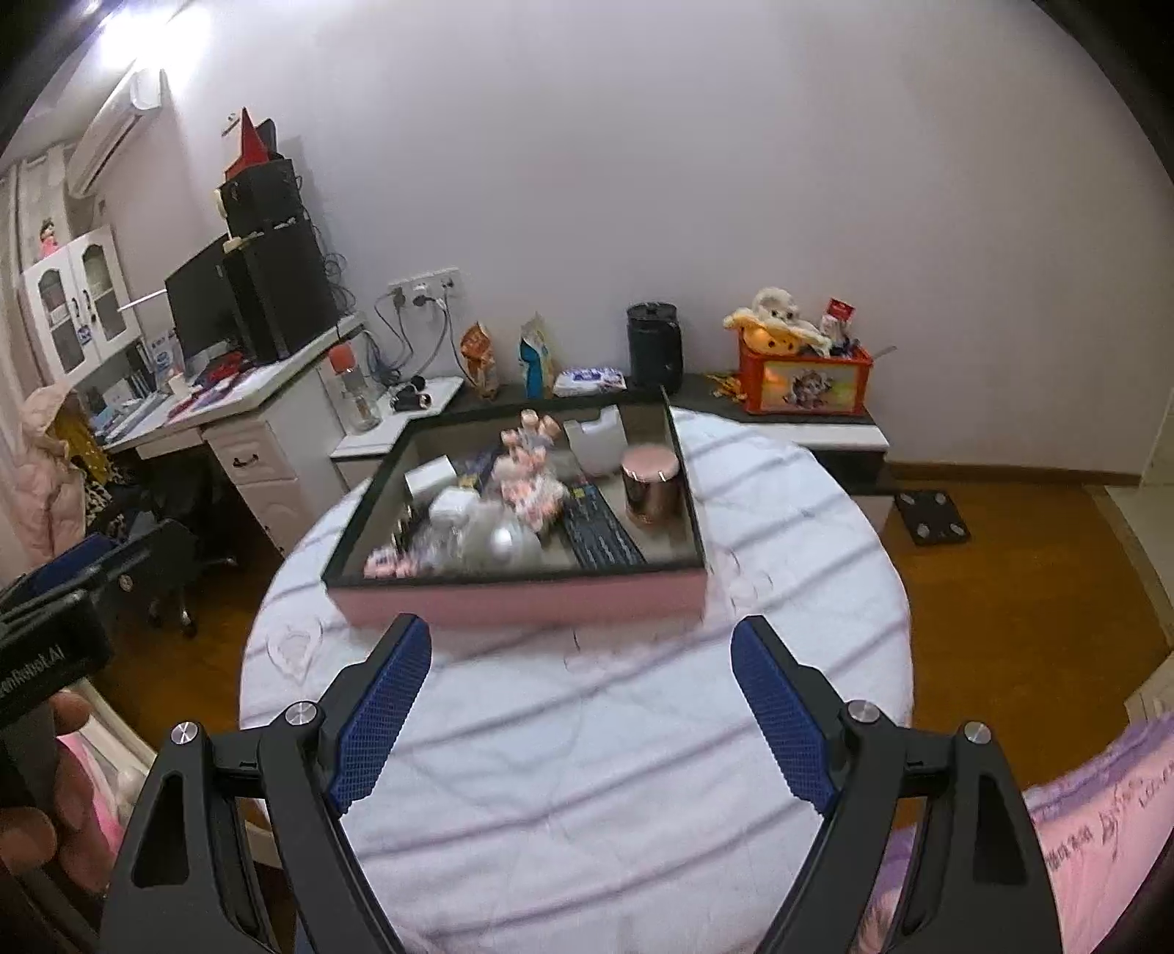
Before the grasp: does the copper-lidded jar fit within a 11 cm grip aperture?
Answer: Yep
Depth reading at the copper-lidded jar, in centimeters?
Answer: 34.8
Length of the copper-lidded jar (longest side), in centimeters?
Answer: 6.3
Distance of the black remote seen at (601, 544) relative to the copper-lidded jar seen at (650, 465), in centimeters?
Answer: 7.2
